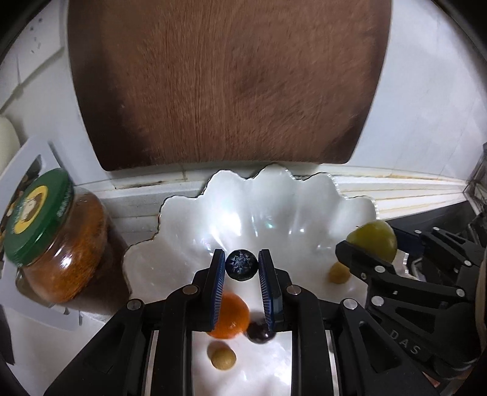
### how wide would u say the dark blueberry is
Roughly 2.2 cm

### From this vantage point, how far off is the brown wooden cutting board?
Roughly 11.3 cm

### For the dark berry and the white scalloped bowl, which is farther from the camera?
The white scalloped bowl

